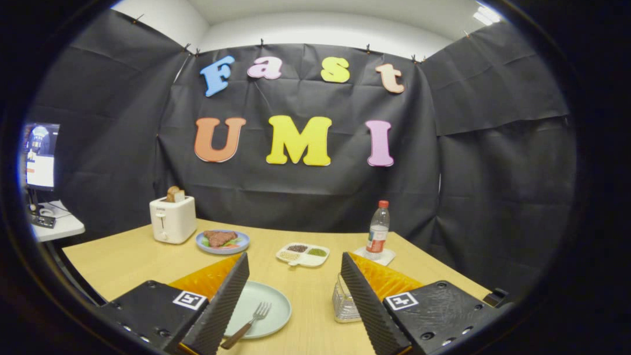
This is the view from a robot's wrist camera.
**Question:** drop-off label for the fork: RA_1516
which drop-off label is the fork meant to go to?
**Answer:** RA_1516

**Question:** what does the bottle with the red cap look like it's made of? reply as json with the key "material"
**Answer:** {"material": "plastic"}

**Question:** Find the depth of the white toaster at (173, 220). Answer in cm.
**Answer:** The depth is 46.8 cm.

**Question:** Depth estimate for the point at (366, 288), please. Answer in cm.
**Answer:** 8.8 cm, roughly.

**Question:** Give the depth of the pale green plate at (267, 303) relative to the camera. Answer in cm.
**Answer:** It's about 28.9 cm away.

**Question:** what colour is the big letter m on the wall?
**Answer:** bright yellow

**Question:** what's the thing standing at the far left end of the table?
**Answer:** it's a white toaster with bread sticking out of the top.

